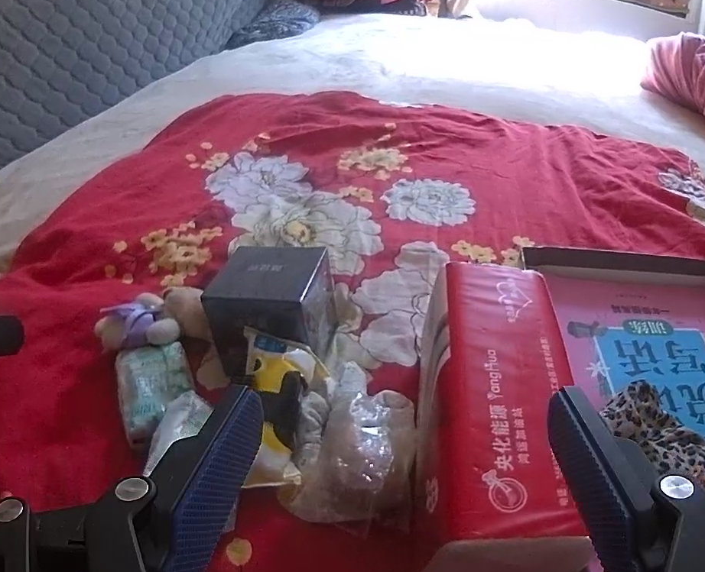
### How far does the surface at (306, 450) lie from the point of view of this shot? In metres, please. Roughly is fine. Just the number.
0.28

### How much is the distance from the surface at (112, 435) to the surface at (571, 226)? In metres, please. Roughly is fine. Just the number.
0.47

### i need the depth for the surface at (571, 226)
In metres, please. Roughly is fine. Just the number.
0.47

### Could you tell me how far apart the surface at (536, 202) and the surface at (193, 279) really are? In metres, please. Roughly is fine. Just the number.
0.38

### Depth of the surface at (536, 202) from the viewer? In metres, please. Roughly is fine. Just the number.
0.52

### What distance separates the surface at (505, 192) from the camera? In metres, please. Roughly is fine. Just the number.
0.53

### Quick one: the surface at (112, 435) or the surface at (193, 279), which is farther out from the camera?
surface at (193, 279)

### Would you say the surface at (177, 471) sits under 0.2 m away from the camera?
Yep.

